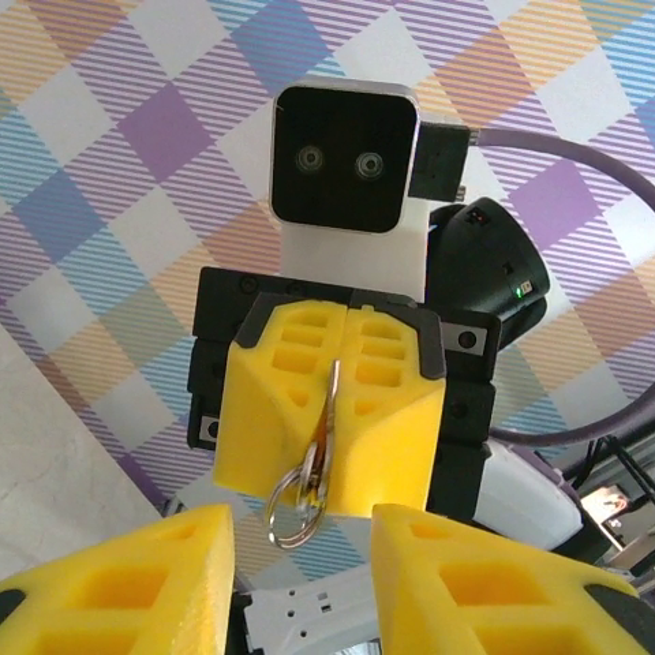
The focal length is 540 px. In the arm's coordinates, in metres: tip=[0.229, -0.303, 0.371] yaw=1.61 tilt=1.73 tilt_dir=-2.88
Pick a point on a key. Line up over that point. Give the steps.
Key: at (315, 457)
Where the gripper would land: left of the image
Gap right in the image ≈ -0.006 m, ignoring height (the point only appears right of the landing spot because of the viewpoint)
Gap up in the image ≈ 0.009 m
Image right, in the arm's axes = (cos(yaw), sin(yaw)) = (cos(1.61), sin(1.61)) = (-0.039, 0.999)
Image up, in the arm's axes = (-sin(yaw), cos(yaw)) = (-0.999, -0.039)
Move = gap right * image right + gap up * image up = -0.006 * (-0.039, 0.999) + 0.009 * (-0.999, -0.039) = (-0.009, -0.006) m
Target = tip + move = (0.229, -0.303) + (-0.009, -0.006) = (0.220, -0.309) m
Length of the move = sqrt((-0.009)^2 + (-0.006)^2) = 0.011 m
Already lined up (within 0.02 m)? 0.011 < 0.02, so yes
